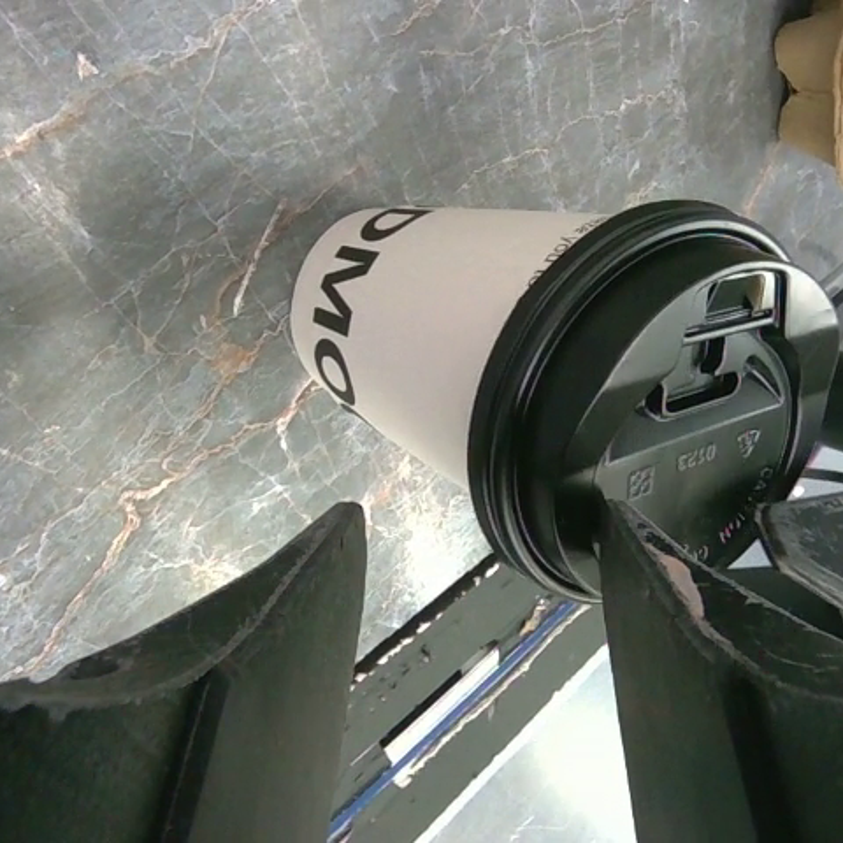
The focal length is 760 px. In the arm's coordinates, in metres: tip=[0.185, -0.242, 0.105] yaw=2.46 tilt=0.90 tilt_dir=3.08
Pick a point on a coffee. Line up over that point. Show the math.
Coffee: at (411, 343)
Going straight down, the gripper lands at: (479, 518)
Offset right in the image ~ 0.012 m (measured parallel to the ground, though from here the point appears left of the landing spot)
Offset up in the image ~ 0.026 m
Image right, in the arm's axes = (cos(yaw), sin(yaw)) = (cos(2.46), sin(2.46)) = (-0.777, 0.630)
Image up, in the arm's axes = (-sin(yaw), cos(yaw)) = (-0.630, -0.777)
Move = offset right * image right + offset up * image up = 0.012 * (-0.777, 0.630) + 0.026 * (-0.630, -0.777) = (-0.026, -0.013) m
Target = tip + move = (0.185, -0.242) + (-0.026, -0.013) = (0.159, -0.255) m
Distance to move = sqrt((-0.026)**2 + (-0.013)**2) = 0.029 m
Lined up before moving (within 0.02 m)? 0.029 >= 0.02, so no
